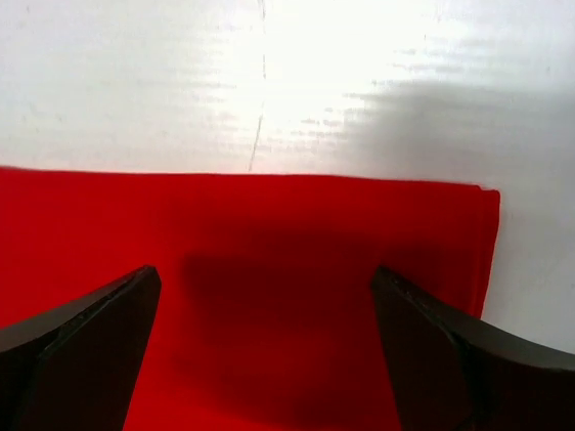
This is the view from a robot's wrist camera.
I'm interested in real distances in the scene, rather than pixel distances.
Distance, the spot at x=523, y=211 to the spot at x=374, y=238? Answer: Close to 1.9 inches.
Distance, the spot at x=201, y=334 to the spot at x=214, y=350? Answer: Close to 0.4 inches.
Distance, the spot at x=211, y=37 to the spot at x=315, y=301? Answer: Close to 4.1 inches.
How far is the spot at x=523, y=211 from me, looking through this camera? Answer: I'd estimate 5.2 inches.
